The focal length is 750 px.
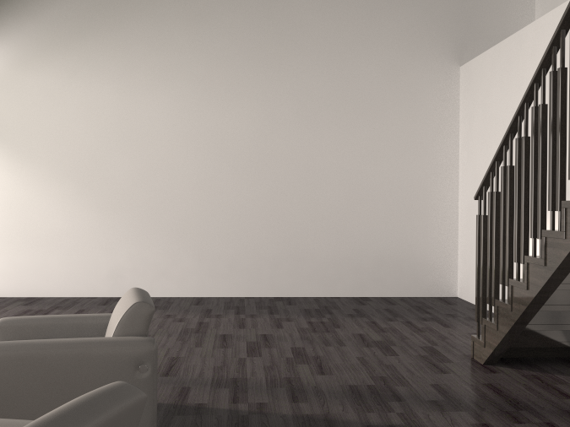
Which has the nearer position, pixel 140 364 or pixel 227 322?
pixel 140 364

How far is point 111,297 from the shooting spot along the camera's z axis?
940 centimetres

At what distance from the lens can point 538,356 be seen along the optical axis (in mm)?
5874

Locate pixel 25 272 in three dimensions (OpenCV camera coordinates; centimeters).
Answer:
(-320, 73, 937)

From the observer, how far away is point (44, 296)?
30.8 feet

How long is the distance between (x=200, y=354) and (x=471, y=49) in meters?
5.83

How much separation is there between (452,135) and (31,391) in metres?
7.24

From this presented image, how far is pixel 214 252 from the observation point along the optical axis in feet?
31.2

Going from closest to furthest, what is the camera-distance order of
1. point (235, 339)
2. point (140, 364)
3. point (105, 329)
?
point (140, 364)
point (105, 329)
point (235, 339)

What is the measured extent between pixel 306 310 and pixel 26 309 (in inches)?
121

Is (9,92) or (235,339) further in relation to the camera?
(9,92)

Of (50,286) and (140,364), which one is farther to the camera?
(50,286)

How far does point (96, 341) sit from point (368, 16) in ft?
23.0

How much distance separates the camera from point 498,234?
5.38 metres

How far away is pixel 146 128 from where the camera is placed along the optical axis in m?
9.43

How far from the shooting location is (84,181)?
940 cm

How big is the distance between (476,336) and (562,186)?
6.22ft

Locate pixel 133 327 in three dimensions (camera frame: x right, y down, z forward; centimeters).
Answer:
(-75, 56, 375)

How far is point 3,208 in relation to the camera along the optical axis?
9.35 m

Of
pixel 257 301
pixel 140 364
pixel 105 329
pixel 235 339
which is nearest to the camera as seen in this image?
pixel 140 364

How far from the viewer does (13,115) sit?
30.6 feet

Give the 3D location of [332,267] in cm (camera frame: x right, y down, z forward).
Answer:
(61, 70, 959)

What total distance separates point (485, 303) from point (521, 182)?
1196 millimetres
